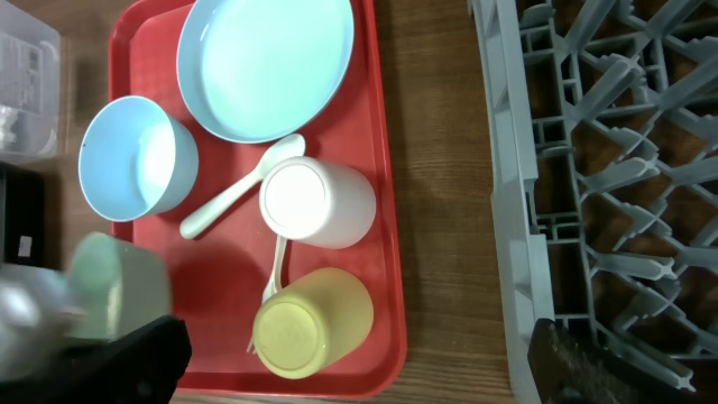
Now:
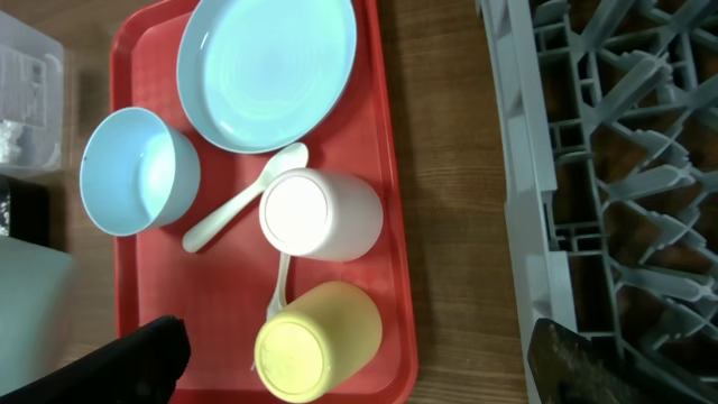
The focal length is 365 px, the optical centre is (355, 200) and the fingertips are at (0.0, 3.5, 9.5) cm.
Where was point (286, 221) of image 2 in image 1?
[286, 207]
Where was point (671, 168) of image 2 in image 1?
[640, 160]
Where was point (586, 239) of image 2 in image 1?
[565, 228]
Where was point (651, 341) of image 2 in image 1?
[622, 322]
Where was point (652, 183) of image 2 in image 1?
[623, 174]
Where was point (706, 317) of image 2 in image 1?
[670, 298]
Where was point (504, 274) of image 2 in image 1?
[489, 261]
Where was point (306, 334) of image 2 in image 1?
[304, 313]
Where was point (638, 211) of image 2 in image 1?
[613, 202]
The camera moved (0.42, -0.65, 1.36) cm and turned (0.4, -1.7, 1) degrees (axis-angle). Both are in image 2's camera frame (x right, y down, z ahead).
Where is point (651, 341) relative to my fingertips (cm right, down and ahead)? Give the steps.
In image 1: (622, 322)
Lens distortion: small
With the camera's turn undone = (622, 322) rotated by (-0.4, 1.7, -1) degrees = (642, 323)
Parallax in y = 323 - 341 = -18 px
Pixels from centre = 323 - 200 = 123 px
Depth = (focal length * move down - pixels from centre * move ahead) / parallax = (365 * (-0.65) - 123 * 1.36) / (-18) = (-237.25 - 167.28) / (-18) = -404.53 / (-18) = 22.5 cm
Right of the camera: about 18.5 cm
Down from the camera: about 8.8 cm
From the fingertips = (right, down, depth) - fingertips = (18.5, 8.8, 22.5) - (0.0, 3.5, 9.5) = (18.5, 5.3, 13.0) cm
Is that point where the fingertips would close? no
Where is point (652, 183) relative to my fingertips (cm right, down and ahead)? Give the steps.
In image 1: (623, 174)
Lens distortion: small
With the camera's turn undone = (623, 174) rotated by (-0.4, 1.7, -1) degrees = (639, 171)
Parallax in x = 639 - 652 = -13 px
Pixels from centre = 639 - 355 = 284 px
Depth = (focal length * move right - pixels from centre * move ahead) / parallax = (365 * 0.42 - 284 * 1.36) / (-13) = (153.3 - 386.24) / (-13) = -232.94 / (-13) = 17.9 cm
Right of the camera: about 14.8 cm
Down from the camera: about -0.9 cm
From the fingertips = (right, down, depth) - fingertips = (14.8, -0.9, 17.9) - (0.0, 3.5, 9.5) = (14.8, -4.4, 8.4) cm
Is that point where the fingertips would close? no
